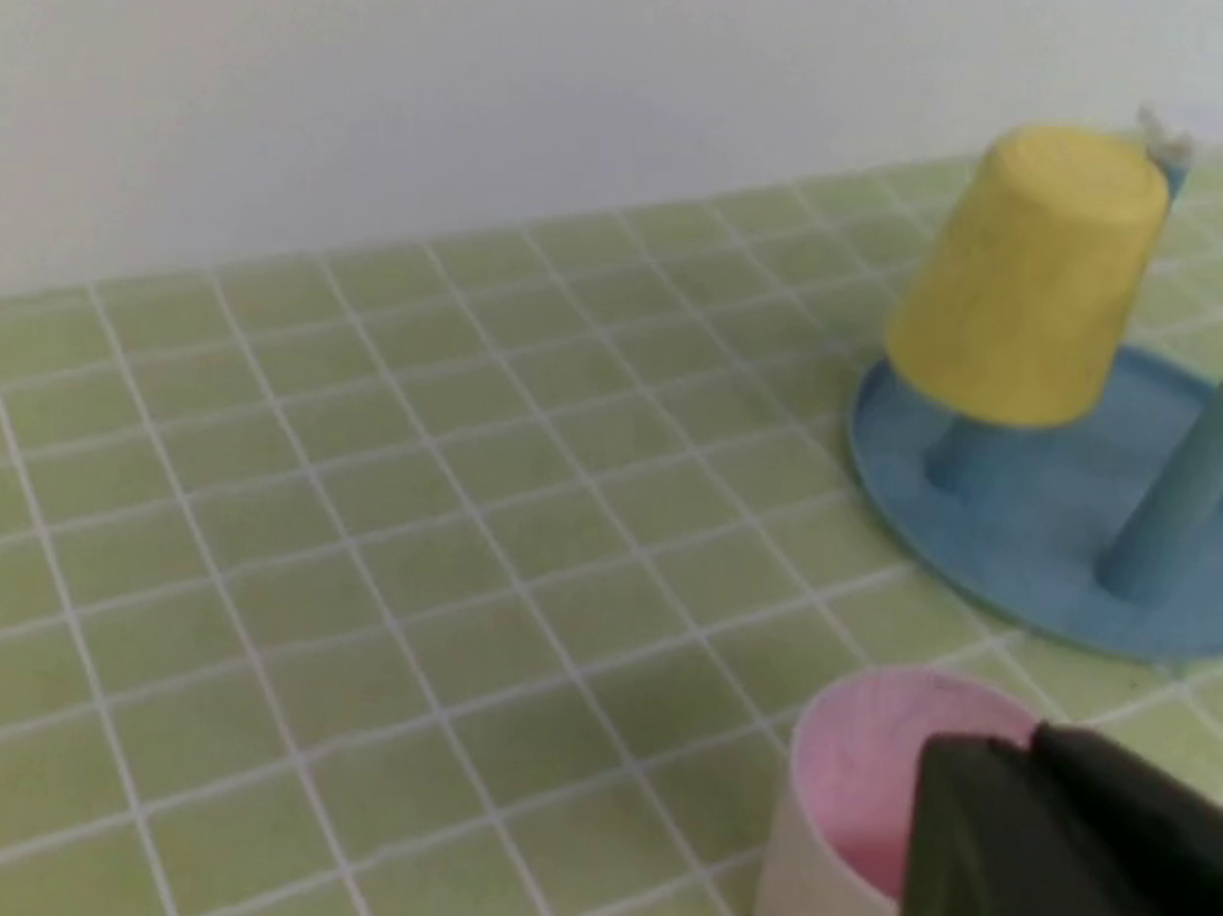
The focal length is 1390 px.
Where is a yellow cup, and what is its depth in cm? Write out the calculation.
Position in the image: (1006, 329)
Edges: (973, 418), (1078, 129)
Span in the image = sqrt((1078 - 973)^2 + (418 - 129)^2) = 307 px
Real span ≈ 9.9 cm
Distance = focal length * real span / span in the image = 1390 * 9.9 / 307 = 44.8 cm
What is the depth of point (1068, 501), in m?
0.524
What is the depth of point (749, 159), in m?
0.645
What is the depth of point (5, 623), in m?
0.427
